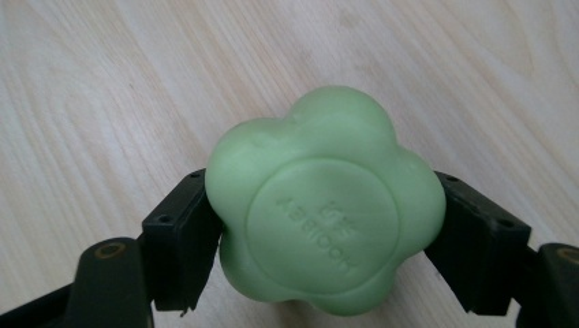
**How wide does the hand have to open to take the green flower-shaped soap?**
0.056 metres

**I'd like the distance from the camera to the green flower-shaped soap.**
0.066 metres

